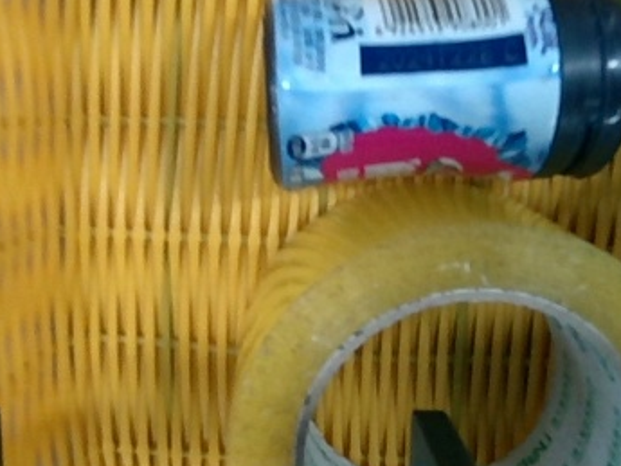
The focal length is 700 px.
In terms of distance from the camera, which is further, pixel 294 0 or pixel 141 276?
pixel 141 276

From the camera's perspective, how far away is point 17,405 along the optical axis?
0.191m

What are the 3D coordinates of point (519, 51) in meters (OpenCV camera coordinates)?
(0.044, -0.038, 0.147)

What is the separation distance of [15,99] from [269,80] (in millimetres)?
70

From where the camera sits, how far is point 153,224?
200mm

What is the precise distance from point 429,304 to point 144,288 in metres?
0.091

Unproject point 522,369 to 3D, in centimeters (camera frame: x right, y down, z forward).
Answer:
(6.4, 4.1, 22.0)

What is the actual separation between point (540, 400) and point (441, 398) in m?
0.029

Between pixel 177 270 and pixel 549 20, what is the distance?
121mm

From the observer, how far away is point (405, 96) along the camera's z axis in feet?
0.486

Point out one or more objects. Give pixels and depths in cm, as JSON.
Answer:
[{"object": "blue-labelled dark bottle", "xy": [454, 80], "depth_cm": 14.8}, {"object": "tape", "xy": [472, 247], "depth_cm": 15.5}]

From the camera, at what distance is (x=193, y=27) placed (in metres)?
0.188

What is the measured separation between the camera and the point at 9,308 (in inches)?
7.23

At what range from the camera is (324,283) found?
15.6 cm

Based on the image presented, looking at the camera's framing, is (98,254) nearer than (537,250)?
No

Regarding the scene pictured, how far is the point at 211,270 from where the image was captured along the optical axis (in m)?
0.205

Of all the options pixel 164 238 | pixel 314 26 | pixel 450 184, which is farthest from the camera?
pixel 164 238

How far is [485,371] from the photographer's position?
0.725 feet
